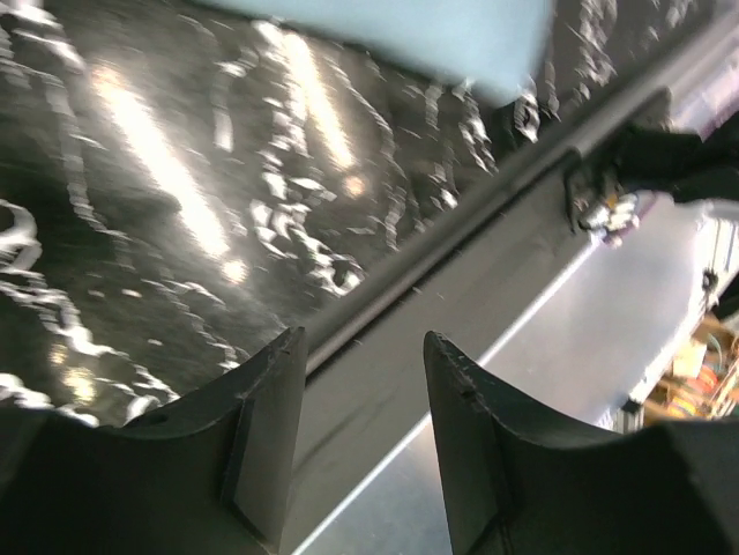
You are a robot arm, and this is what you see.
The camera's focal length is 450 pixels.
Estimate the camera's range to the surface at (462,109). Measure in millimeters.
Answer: 321 mm.
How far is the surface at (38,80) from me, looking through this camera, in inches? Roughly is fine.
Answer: 7 in.
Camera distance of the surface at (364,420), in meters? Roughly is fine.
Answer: 0.35 m.
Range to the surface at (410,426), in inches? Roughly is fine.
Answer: 15 in.
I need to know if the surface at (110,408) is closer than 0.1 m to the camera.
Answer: No.
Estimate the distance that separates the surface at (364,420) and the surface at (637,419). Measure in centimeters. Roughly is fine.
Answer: 64 cm.
